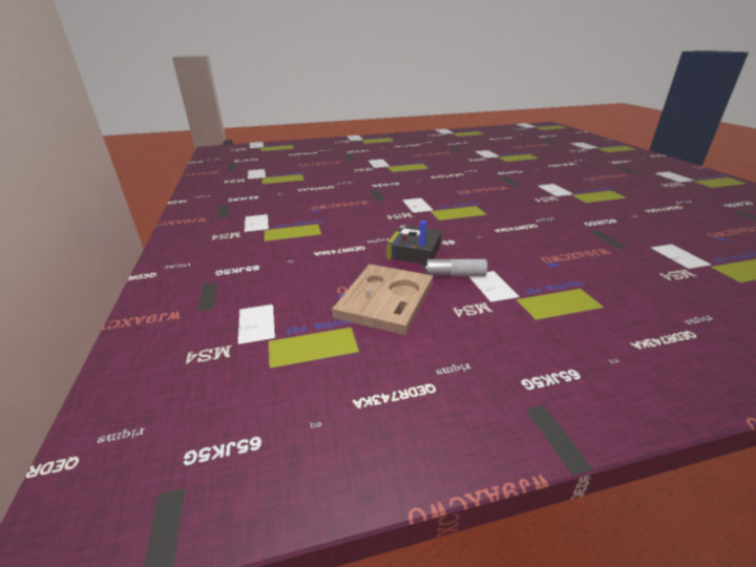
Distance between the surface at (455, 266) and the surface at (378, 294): 10.4 cm
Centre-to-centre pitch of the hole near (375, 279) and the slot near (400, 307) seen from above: 6.2 cm
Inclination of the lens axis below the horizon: 32 degrees
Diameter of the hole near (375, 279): 1.9 cm
